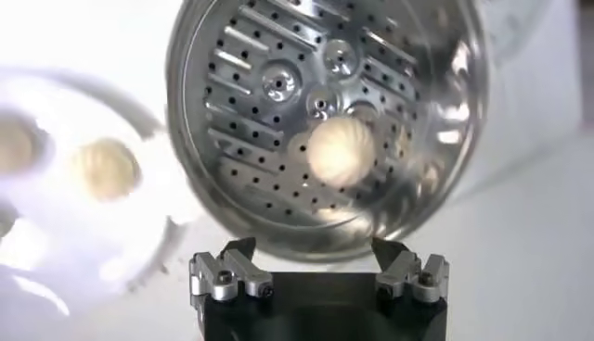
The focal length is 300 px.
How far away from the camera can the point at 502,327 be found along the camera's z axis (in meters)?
0.371

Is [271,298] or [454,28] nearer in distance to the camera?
[271,298]

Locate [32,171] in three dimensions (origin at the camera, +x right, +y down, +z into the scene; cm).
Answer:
(-34.1, 0.0, 38.3)

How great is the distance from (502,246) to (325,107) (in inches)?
12.06

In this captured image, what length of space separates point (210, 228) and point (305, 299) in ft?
1.151

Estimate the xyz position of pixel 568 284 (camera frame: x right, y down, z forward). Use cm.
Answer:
(33.0, 13.8, 37.1)

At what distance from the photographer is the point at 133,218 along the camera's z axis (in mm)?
427

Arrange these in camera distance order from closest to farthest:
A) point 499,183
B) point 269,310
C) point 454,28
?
1. point 269,310
2. point 454,28
3. point 499,183

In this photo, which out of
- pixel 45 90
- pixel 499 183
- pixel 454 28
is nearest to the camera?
pixel 454 28

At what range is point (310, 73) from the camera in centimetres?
34.3

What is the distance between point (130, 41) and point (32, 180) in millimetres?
219

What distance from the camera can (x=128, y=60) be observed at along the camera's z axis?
404mm

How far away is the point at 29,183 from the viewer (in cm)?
38.5

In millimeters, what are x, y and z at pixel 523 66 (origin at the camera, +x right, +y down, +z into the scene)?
(409, -194, 552)

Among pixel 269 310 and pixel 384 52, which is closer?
pixel 269 310

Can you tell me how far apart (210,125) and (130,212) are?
0.205 metres

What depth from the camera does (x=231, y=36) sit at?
314mm

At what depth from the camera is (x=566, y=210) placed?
39.4 centimetres

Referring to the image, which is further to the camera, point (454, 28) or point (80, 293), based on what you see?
point (80, 293)

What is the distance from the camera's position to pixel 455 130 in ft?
1.148

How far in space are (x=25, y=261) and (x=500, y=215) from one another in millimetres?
663

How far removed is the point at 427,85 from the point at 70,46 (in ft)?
1.473

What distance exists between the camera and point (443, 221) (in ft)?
1.654
